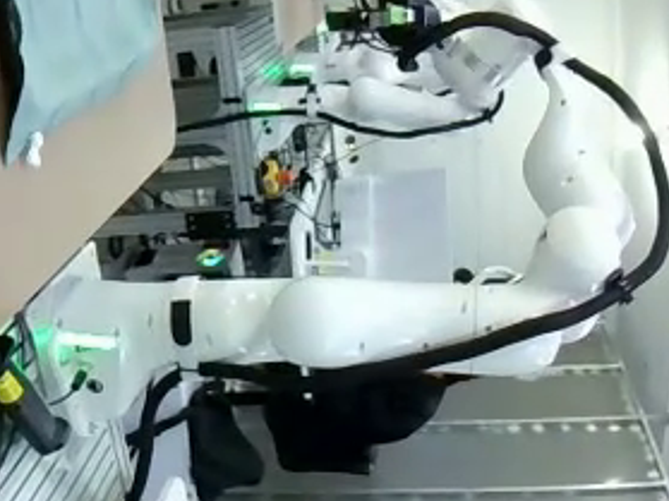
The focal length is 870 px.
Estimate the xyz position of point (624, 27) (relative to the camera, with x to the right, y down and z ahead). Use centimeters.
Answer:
(173.8, -132.2, 488.4)

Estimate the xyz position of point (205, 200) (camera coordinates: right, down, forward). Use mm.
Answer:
(-509, -203, 3427)

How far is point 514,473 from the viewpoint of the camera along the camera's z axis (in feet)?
15.55

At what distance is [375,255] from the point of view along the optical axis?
135.58 inches

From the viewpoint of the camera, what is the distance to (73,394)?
3.776ft

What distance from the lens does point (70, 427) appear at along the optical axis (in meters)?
1.18

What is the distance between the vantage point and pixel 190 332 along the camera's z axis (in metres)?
1.13

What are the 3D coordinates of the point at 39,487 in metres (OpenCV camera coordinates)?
(-0.395, 0.320, 1.096)

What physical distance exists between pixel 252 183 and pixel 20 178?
246.6 cm

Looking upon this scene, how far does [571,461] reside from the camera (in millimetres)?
4803

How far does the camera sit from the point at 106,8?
0.91 m

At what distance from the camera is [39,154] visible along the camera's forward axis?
0.81 m

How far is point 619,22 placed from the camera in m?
4.88
